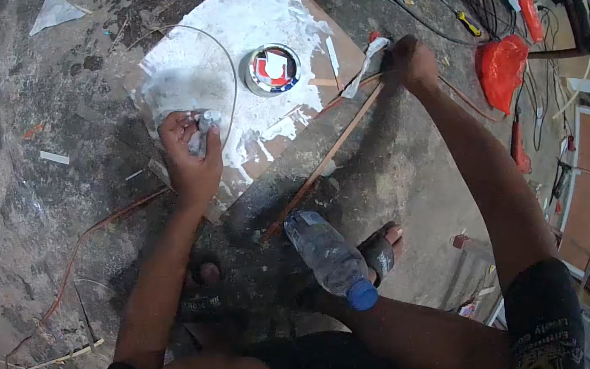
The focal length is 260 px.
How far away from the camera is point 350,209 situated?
1.711ft

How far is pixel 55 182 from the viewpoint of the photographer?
12.53 inches

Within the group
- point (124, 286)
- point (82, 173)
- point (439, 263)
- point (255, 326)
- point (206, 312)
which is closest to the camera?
point (82, 173)

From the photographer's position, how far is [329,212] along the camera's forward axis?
504 mm

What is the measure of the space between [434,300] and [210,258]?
0.769 m

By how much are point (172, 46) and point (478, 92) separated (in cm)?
78.8

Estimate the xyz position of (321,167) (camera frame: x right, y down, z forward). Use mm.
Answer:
(49, -32, 480)

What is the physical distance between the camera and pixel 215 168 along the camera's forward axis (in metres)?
0.350

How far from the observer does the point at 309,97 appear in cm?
42.8

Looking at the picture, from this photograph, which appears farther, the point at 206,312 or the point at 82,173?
the point at 206,312

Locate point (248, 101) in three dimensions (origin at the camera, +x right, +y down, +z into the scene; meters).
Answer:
(-0.072, -0.133, 0.401)

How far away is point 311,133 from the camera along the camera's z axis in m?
0.455

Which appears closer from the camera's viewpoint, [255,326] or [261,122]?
[261,122]

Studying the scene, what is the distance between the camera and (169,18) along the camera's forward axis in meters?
0.329

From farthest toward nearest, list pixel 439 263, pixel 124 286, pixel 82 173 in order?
pixel 439 263
pixel 124 286
pixel 82 173

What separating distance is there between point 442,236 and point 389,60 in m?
0.508

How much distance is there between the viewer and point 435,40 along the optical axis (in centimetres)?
51.1

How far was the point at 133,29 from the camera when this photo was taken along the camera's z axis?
312 mm

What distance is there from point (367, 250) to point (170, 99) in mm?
475

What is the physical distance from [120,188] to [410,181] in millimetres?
593

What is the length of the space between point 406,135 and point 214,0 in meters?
0.464

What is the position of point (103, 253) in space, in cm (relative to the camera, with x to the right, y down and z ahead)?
(-34.7, 13.0, 37.6)

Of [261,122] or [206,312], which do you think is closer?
[261,122]
